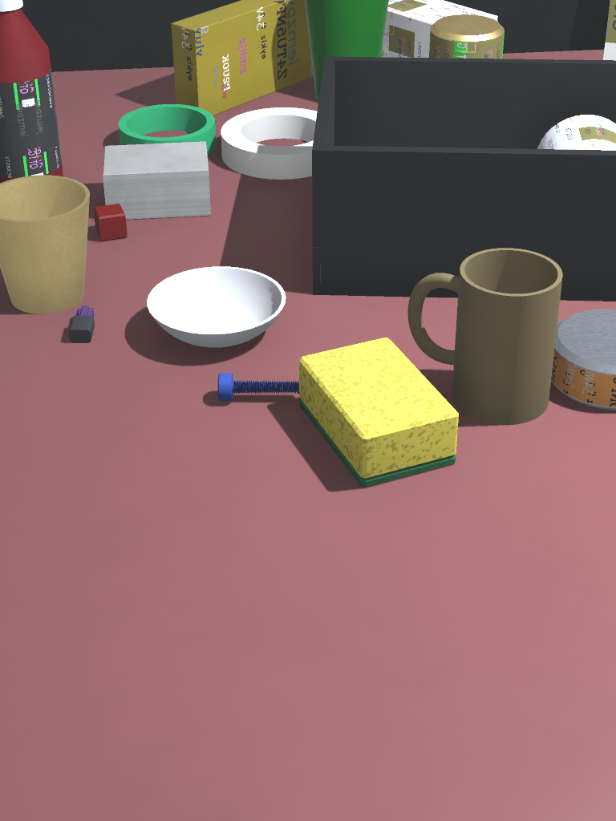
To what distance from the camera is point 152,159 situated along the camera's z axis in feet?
3.83

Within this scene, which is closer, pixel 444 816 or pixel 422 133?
pixel 444 816

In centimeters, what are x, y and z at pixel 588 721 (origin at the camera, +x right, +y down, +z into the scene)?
(14.2, 15.7, 68.8)

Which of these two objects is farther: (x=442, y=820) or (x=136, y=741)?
(x=136, y=741)

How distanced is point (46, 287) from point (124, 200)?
169 millimetres

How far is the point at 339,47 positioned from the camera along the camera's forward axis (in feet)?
4.39

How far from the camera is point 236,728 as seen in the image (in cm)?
68.6

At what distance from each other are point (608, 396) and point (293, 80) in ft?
2.16

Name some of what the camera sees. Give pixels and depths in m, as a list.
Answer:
- box [240, 53]: 1.358 m
- bowl [216, 305]: 1.034 m

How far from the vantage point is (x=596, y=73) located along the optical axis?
1.14 meters

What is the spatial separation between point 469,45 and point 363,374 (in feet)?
1.44

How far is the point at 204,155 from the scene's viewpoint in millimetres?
1175

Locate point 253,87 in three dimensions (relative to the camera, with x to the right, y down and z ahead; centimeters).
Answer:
(-5.5, -33.0, 139.2)

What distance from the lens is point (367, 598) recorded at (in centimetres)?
76.6

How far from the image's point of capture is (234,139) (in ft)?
4.11

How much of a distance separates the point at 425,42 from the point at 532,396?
23.63 inches

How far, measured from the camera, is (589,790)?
2.137 feet

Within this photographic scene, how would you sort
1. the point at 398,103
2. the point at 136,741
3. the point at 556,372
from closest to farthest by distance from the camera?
1. the point at 136,741
2. the point at 556,372
3. the point at 398,103
